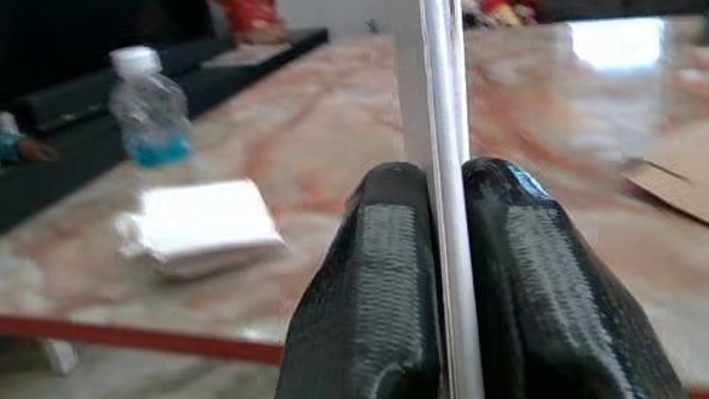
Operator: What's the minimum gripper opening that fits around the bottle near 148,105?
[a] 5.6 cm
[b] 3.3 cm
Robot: a
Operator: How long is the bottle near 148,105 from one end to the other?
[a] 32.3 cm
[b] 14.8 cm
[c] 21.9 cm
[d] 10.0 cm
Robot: d
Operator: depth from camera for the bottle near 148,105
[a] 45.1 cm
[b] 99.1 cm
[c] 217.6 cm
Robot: a
